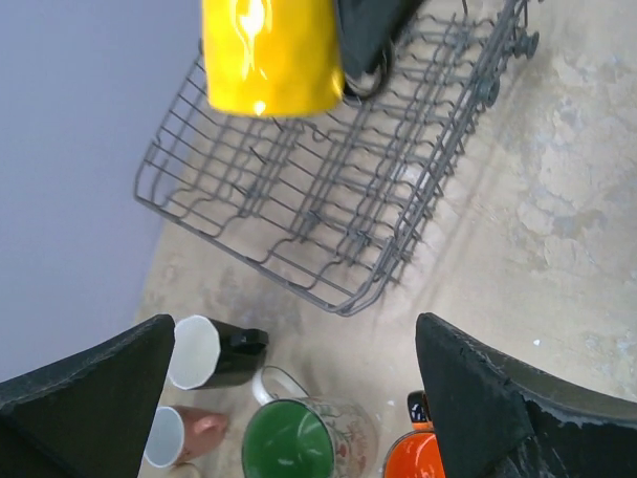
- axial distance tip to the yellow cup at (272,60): 15 centimetres
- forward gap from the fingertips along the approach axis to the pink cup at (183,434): 8 centimetres
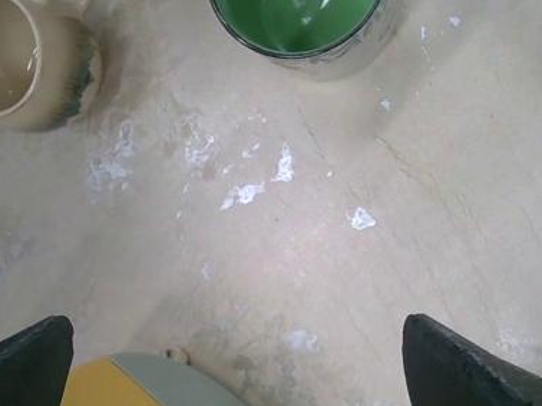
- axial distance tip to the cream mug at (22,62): 31 centimetres
